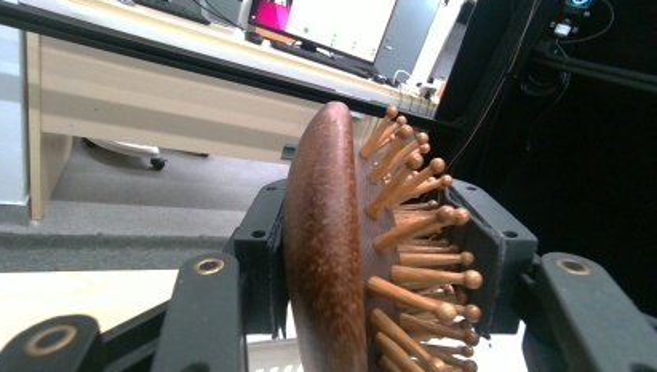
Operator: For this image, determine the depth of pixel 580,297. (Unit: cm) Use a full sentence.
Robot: The camera sees pixel 580,297 at a depth of 6.1 centimetres.
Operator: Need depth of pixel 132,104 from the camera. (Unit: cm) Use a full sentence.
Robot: Pixel 132,104 has a depth from the camera of 110.1 centimetres.
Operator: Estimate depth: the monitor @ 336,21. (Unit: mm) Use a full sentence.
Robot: Measured from the camera, the monitor @ 336,21 is 1522 millimetres away.
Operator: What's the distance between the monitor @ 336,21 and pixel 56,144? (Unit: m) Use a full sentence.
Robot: The vector from the monitor @ 336,21 to pixel 56,144 has a length of 1.203 metres.
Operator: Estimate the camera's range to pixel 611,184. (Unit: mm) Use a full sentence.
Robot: In camera coordinates, pixel 611,184 has a depth of 1073 millimetres.
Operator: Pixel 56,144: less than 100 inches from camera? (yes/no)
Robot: yes
